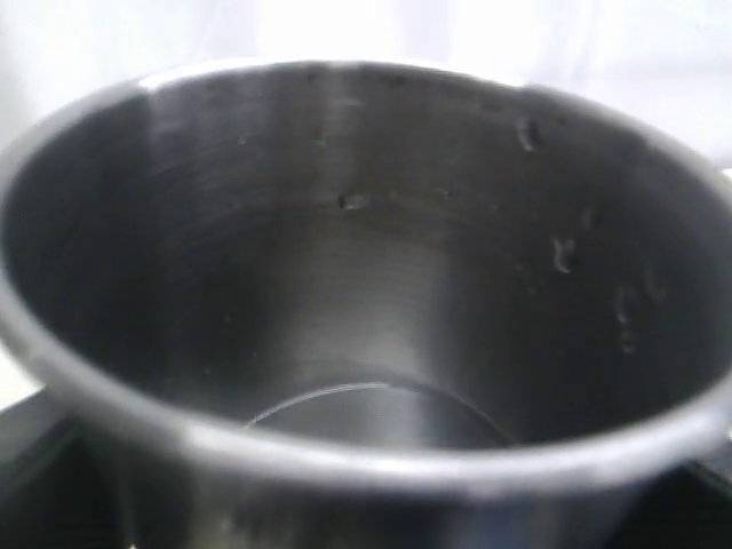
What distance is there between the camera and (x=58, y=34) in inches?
13.35

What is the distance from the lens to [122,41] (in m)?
0.355

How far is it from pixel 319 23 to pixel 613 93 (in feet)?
0.928

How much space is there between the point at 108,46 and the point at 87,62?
16 millimetres

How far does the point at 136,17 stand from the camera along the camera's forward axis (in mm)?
351

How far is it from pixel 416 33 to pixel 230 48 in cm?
13.8

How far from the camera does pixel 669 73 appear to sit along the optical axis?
52.2cm

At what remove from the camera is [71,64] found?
13.77 inches

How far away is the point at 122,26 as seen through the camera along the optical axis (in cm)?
35.1

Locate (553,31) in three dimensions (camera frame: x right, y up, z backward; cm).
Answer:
(15.3, 17.5, -45.8)

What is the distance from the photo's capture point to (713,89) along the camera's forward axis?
55.1cm

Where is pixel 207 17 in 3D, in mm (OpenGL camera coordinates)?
(-101, 149, -366)

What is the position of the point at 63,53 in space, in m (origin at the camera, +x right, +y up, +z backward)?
(-0.182, 0.119, -0.345)

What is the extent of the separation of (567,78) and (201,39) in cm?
30.4

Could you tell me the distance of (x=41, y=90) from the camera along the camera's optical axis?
350 mm

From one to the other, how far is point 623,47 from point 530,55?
0.304ft

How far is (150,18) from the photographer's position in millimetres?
355

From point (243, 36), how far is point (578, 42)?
0.906 feet
